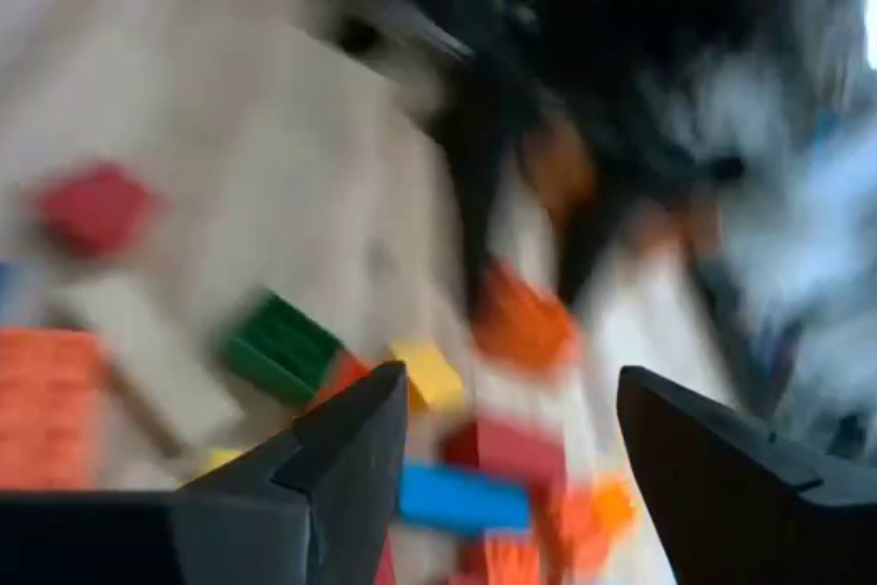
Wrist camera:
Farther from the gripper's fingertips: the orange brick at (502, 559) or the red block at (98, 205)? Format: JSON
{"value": "red block"}
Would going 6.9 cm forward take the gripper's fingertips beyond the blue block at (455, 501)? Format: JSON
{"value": false}
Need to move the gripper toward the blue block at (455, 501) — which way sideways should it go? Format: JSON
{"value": "left"}
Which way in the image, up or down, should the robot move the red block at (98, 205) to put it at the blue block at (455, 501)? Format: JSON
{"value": "down"}
